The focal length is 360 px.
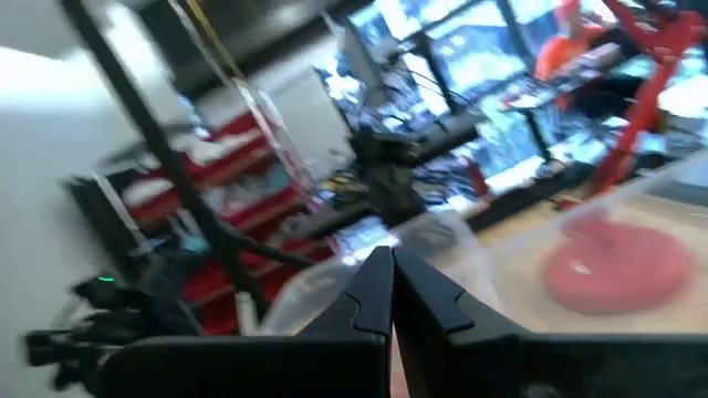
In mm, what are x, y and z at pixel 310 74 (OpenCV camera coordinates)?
(-456, -1131, 3241)

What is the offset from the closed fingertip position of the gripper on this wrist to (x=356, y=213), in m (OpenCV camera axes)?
(-0.024, 0.034, 1.176)

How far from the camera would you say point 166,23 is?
334.8 centimetres

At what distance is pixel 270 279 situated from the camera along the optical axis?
8.742 ft

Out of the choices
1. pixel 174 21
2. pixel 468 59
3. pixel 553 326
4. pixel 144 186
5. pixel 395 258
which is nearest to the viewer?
pixel 395 258

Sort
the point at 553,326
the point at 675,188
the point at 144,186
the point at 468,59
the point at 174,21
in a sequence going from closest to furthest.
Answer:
the point at 553,326
the point at 675,188
the point at 144,186
the point at 174,21
the point at 468,59

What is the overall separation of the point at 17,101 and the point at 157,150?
2408mm

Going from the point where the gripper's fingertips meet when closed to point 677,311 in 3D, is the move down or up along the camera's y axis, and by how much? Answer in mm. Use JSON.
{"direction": "down", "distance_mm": 88}

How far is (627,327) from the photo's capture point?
34.8 cm

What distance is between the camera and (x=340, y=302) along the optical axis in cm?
7.0

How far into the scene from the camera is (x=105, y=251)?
7.509ft

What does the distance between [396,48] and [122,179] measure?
2290 mm

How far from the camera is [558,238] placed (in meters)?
0.559

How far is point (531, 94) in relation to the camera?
2611mm

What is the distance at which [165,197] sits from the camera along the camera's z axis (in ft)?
8.532

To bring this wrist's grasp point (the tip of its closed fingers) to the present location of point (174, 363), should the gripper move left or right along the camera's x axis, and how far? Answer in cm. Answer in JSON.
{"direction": "left", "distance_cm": 2.9}

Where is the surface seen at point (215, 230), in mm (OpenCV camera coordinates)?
(-300, 64, 737)

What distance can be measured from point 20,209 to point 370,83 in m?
2.104

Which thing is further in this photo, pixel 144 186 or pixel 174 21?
pixel 174 21

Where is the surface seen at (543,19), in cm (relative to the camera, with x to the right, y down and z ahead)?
(190.5, -187.6, 369.5)

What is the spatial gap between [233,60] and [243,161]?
134.8 cm

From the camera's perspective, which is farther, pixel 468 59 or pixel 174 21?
pixel 468 59

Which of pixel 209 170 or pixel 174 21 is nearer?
pixel 209 170

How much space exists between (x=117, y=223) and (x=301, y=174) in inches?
52.89

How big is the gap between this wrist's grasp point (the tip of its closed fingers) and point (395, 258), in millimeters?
14

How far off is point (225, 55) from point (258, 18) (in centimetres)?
49.0

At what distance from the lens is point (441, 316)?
0.063 metres
